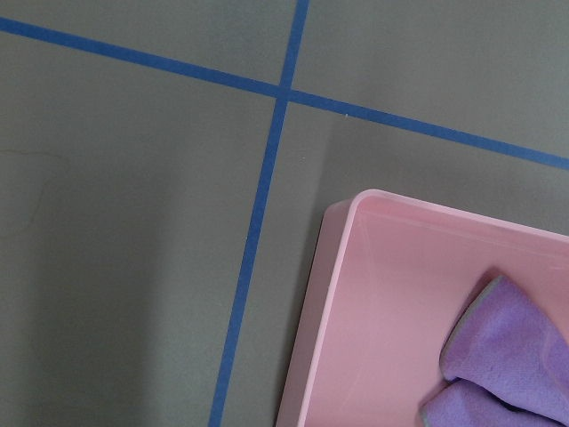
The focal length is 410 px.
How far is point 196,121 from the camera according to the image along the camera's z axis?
335 mm

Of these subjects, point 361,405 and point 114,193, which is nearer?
point 114,193

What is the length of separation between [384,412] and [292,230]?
7.17 inches

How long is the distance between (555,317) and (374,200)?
0.256 metres

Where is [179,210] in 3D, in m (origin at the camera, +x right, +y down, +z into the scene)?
(-0.087, -0.001, 0.336)

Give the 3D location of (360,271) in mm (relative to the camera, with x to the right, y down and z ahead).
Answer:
(65, 52, 356)

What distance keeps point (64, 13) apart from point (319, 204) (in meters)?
0.251

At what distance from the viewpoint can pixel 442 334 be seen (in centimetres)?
37.1

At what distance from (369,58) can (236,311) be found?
9.61 inches

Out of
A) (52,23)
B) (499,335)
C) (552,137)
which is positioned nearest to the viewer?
(52,23)

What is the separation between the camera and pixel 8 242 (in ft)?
1.048

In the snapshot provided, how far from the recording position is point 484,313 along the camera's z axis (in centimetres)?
35.6

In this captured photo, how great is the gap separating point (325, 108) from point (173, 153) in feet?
0.433

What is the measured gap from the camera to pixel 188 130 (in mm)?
334

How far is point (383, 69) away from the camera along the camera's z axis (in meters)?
0.355

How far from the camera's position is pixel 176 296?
339 millimetres

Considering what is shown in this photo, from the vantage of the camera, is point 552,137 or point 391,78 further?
point 552,137

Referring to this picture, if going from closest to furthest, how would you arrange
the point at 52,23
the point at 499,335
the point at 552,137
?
the point at 52,23
the point at 499,335
the point at 552,137

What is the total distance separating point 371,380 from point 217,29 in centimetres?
32.5

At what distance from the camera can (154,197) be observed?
333 millimetres

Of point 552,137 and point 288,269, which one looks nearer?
point 288,269

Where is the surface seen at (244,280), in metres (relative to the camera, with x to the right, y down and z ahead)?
(-0.034, 0.058, 0.346)

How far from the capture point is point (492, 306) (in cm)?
35.6
